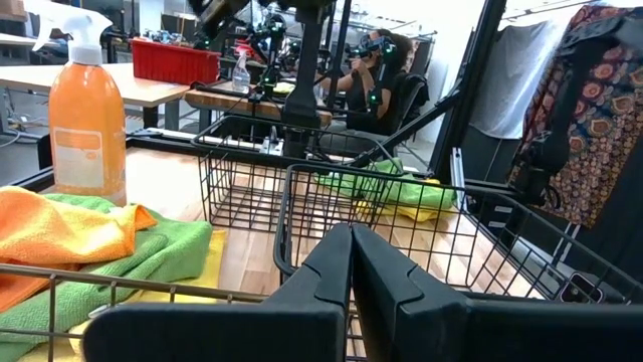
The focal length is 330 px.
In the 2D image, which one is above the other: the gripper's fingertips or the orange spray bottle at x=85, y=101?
The orange spray bottle at x=85, y=101

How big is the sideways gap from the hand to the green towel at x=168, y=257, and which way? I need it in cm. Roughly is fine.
Left 17 cm

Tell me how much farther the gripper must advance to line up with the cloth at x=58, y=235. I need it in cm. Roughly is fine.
About 15 cm

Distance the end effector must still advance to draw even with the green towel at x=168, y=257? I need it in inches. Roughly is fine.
About 7 in

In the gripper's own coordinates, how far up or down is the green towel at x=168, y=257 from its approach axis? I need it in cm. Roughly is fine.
Down 12 cm

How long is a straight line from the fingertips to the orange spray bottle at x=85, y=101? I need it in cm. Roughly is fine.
About 43 cm

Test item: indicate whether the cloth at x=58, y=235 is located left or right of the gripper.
Left

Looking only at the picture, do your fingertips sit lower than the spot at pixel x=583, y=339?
No

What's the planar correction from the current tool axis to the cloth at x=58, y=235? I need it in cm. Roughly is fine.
Left 24 cm / down 8 cm

